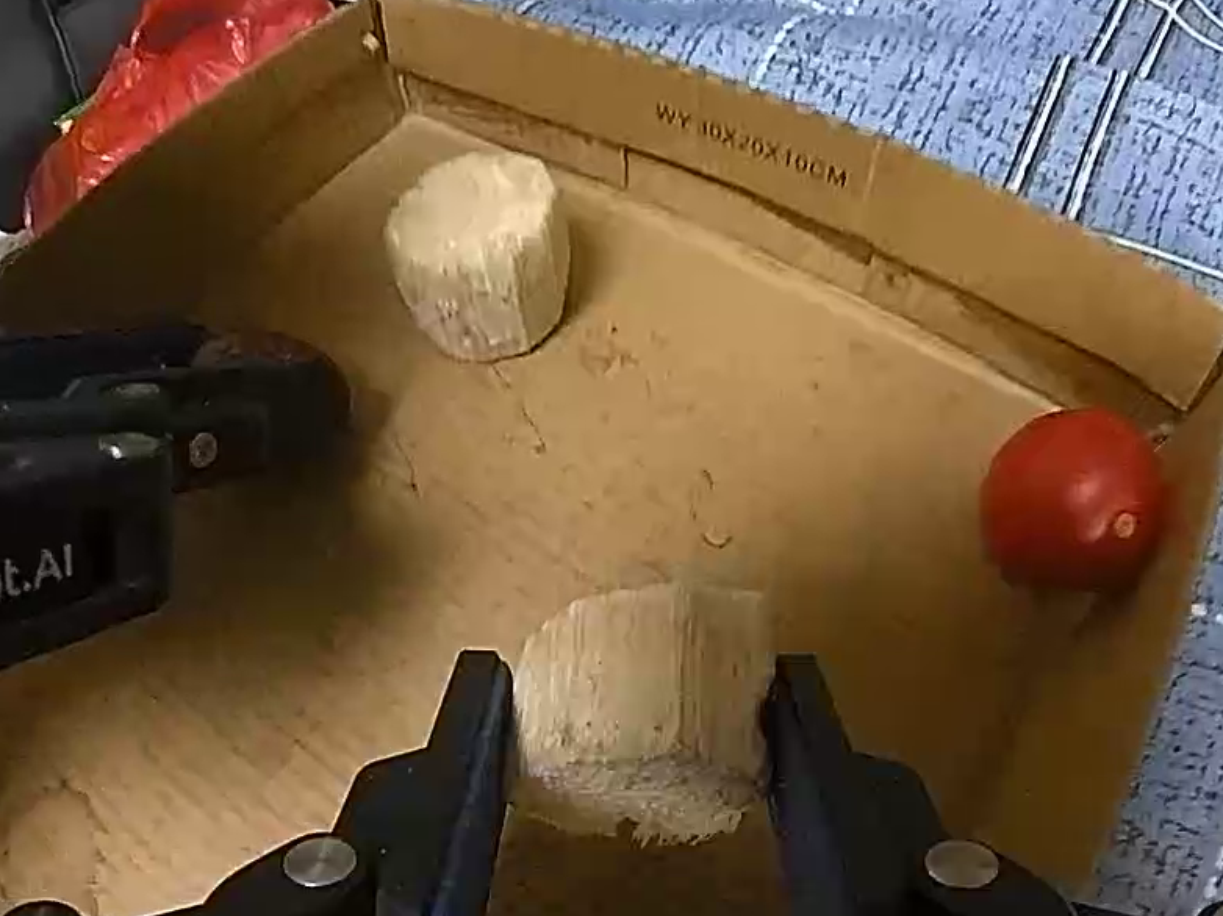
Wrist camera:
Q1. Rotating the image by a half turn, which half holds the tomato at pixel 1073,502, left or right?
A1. Left.

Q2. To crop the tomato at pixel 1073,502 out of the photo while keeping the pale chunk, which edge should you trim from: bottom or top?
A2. Top.

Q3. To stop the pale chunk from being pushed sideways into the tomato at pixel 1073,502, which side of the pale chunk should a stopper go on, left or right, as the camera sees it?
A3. Right.

